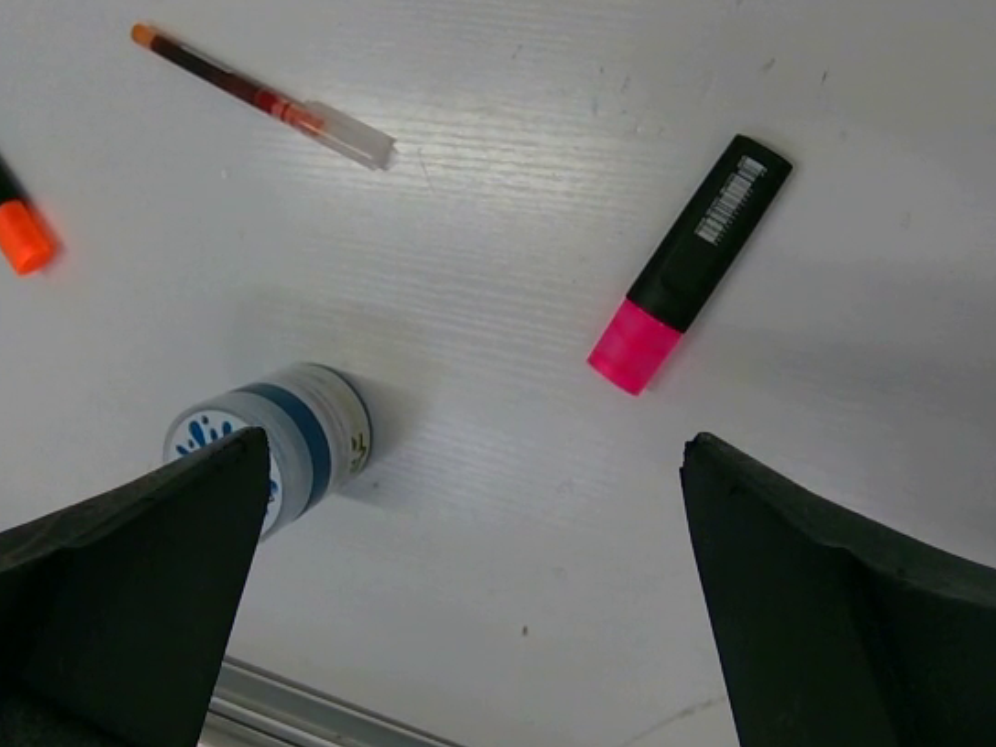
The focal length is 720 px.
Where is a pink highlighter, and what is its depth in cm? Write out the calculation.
Pixel: (735, 194)
Endpoints: (612, 380), (766, 148)
Span in the image = sqrt((766 - 612)^2 + (380 - 148)^2) = 278 px
True span: about 10.4 cm
Distance = focal length * true span / span in the image = 720 * 10.4 / 278 = 26.9 cm
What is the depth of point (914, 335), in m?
0.263
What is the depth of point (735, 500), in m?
0.116
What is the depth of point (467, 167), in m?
0.305
